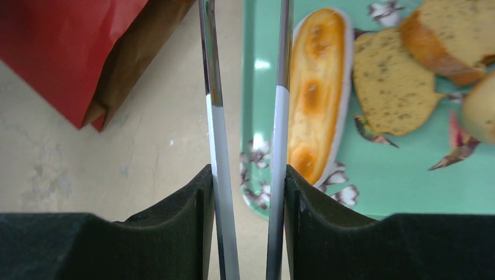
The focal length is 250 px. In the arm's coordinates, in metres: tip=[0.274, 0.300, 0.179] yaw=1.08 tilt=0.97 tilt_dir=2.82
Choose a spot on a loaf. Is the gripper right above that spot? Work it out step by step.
Loaf: at (399, 98)
Going straight down, the gripper lands at: (283, 163)
Offset right in the image: about 0.123 m
Offset up in the image: about 0.066 m
Image right, in the arm's axes = (cos(yaw), sin(yaw)) = (cos(1.08), sin(1.08)) = (0.471, 0.882)
Image up, in the arm's axes = (-sin(yaw), cos(yaw)) = (-0.882, 0.471)
Move = offset right * image right + offset up * image up = 0.123 * (0.471, 0.882) + 0.066 * (-0.882, 0.471) = (0.000, 0.140) m
Target = tip + move = (0.274, 0.300) + (0.000, 0.140) = (0.274, 0.440) m
Distance to move = sqrt(0.000^2 + 0.140^2) = 0.140 m
Lined up (within 0.02 m)? 0.140 >= 0.02, so no
